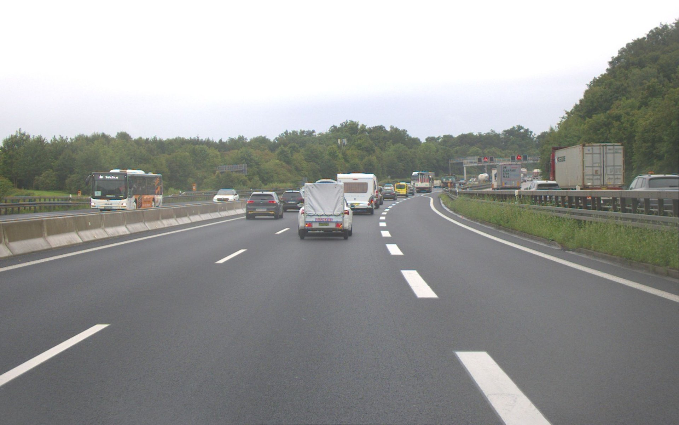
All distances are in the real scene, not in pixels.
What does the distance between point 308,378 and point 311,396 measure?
2.87ft

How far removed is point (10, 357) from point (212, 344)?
2.00 m

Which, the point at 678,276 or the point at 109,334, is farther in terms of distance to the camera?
the point at 678,276

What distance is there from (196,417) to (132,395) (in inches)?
44.8

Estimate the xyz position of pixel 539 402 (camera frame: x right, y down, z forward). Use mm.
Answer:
(1468, 1404, 8819)

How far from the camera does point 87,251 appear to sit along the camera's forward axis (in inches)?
1175

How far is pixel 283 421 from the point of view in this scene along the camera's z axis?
8026mm

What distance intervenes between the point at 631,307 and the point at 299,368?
7.26 metres

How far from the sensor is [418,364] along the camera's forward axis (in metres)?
10.8

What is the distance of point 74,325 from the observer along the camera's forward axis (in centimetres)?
1386

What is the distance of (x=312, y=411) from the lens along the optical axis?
851 cm

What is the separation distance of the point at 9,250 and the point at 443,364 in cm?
1775

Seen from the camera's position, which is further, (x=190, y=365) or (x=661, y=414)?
(x=190, y=365)

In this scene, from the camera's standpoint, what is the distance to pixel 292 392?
9.31 m

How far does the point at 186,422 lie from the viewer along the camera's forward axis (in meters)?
8.07

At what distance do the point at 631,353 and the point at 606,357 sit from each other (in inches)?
14.9

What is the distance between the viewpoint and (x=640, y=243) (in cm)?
2622

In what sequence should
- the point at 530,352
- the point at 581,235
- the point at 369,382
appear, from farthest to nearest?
1. the point at 581,235
2. the point at 530,352
3. the point at 369,382

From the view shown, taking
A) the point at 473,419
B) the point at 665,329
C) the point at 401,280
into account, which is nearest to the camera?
the point at 473,419

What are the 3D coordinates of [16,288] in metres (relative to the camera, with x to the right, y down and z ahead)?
(-5.04, 1.25, 19.06)

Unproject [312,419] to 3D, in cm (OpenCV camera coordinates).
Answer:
(-17, 142, 820)

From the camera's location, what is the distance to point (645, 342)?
12.3 metres

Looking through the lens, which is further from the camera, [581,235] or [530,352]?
[581,235]
